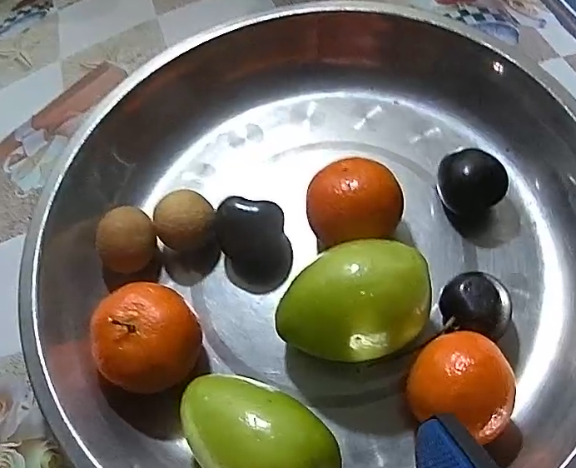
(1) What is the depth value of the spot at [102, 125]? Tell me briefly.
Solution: Around 0.211 m.
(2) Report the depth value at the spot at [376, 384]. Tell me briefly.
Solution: The depth is 0.175 m.
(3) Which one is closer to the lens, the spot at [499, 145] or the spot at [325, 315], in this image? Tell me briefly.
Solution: Should be the spot at [325, 315].
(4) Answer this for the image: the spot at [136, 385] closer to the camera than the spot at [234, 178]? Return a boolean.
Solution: True
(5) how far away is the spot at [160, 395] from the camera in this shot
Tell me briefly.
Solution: Approximately 0.176 m.
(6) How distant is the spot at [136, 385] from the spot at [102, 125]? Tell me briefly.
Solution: About 0.116 m, straight-line.
